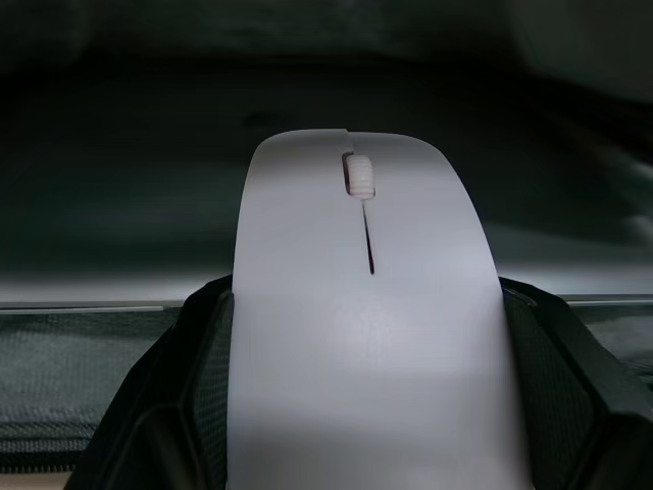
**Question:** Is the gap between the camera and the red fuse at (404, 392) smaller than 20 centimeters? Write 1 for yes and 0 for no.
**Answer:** No red fuse in view, so I can't say.

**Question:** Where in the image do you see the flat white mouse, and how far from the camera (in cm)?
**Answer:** (363, 338), 7.8 centimeters

